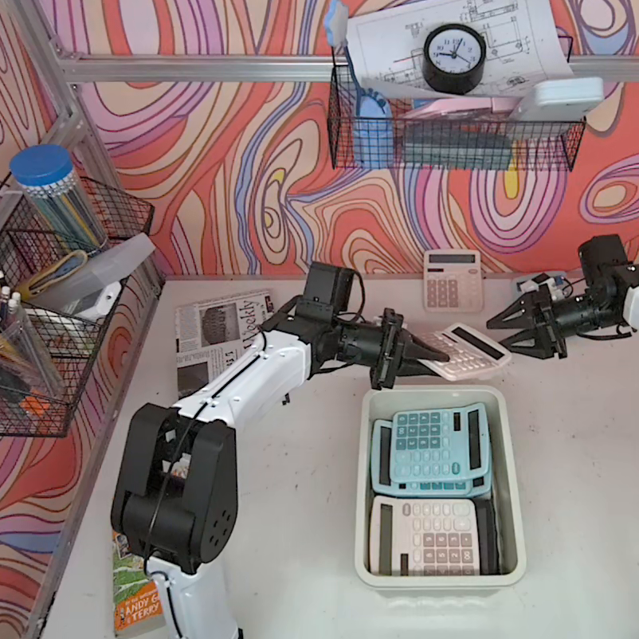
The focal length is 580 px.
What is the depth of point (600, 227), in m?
1.18
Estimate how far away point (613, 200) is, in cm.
112.8
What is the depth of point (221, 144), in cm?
103.1
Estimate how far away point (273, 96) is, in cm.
97.1
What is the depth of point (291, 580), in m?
0.86
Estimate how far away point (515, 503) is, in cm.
76.6
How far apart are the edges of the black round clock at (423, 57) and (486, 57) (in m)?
0.09
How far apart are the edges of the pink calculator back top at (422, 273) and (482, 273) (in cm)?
12.4
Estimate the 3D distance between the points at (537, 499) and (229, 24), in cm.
87.1
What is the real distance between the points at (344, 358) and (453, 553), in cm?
30.1
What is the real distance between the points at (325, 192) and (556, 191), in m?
0.44
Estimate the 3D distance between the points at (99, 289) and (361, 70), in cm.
47.4
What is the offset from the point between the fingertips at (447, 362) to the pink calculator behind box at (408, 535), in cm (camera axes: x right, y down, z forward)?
-5.4, 23.4, -1.5
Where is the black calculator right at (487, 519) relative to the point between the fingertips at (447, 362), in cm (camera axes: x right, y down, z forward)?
5.5, 21.9, 0.0
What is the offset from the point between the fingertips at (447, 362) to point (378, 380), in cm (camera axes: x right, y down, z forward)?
-9.3, 2.1, -3.9
